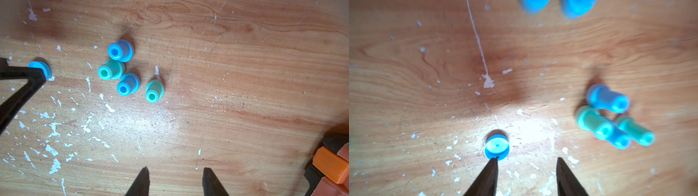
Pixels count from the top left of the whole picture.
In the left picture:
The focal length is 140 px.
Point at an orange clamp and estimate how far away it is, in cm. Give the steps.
Position in the image: (335, 168)
Endpoints: (325, 175), (338, 155)
Apparent size = √((338 - 325)² + (175 - 155)²) = 24 px
Physical size ≈ 3.4 cm
Distance from the camera = focal length · physical size / apparent size = 140 · 3.4 / 24 = 19.8 cm
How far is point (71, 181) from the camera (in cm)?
26.2
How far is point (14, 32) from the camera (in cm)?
18.3
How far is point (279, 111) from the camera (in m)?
0.218
